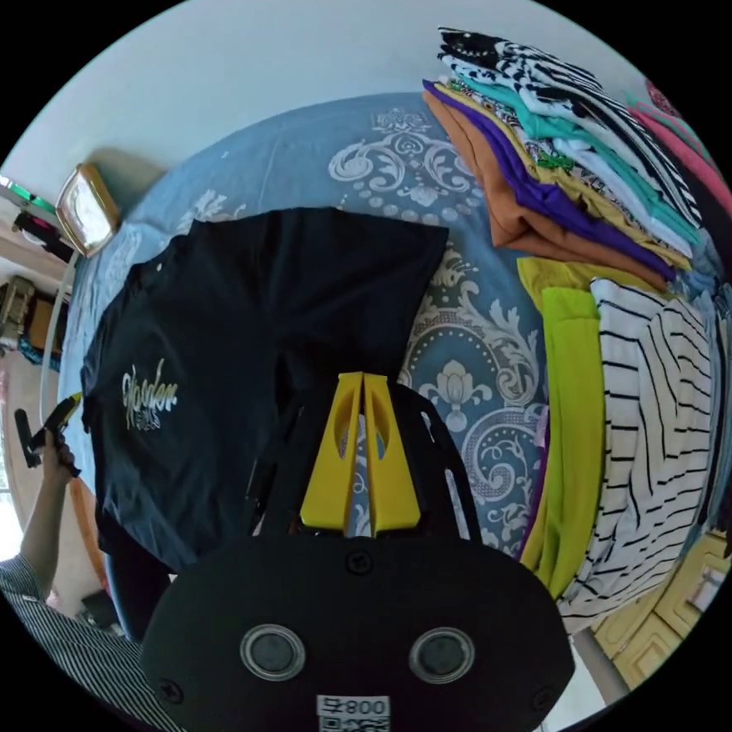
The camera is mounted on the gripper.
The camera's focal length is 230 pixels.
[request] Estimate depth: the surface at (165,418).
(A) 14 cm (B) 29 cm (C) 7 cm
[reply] (B) 29 cm
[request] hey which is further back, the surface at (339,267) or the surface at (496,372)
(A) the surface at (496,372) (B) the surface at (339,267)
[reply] (B) the surface at (339,267)
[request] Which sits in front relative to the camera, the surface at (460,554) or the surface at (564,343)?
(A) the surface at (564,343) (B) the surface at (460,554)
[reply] (B) the surface at (460,554)
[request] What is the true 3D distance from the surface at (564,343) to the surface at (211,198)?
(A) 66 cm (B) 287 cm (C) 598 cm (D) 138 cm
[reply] (A) 66 cm
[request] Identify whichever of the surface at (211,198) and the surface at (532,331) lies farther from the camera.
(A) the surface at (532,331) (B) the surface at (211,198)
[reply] (B) the surface at (211,198)
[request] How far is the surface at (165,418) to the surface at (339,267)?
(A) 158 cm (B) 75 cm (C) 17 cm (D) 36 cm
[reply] (D) 36 cm
